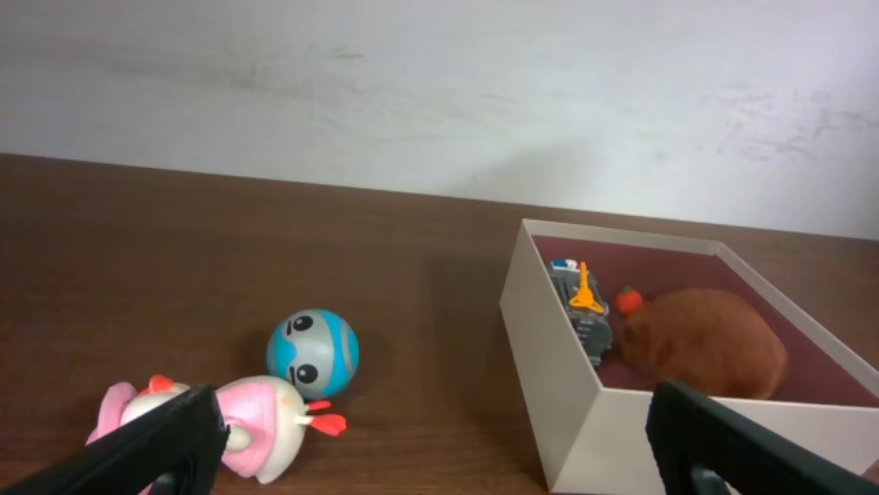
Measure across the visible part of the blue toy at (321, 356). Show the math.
Real size ≈ 5.5 cm
Opposite edges: (279, 326), (350, 377)
Size in the image = √((350 - 279)² + (377 - 326)²) = 87 px
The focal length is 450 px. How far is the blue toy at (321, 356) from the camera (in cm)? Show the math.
Distance from the camera = focal length · real size / size in the image = 450 · 5.5 / 87 = 28.4 cm
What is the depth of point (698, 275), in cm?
40.6
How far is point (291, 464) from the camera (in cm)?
26.0
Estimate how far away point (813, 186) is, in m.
0.699
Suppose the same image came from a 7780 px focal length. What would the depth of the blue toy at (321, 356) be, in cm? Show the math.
Distance from the camera = focal length · real size / size in the image = 7780 · 5.5 / 87 = 491.8 cm
